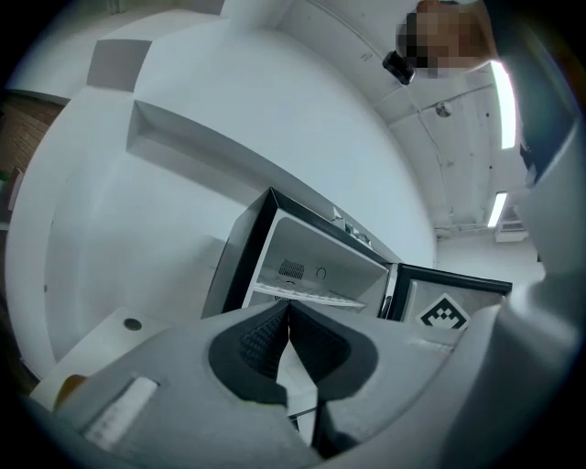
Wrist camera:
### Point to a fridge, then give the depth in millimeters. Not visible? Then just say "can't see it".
(311, 276), 468 millimeters

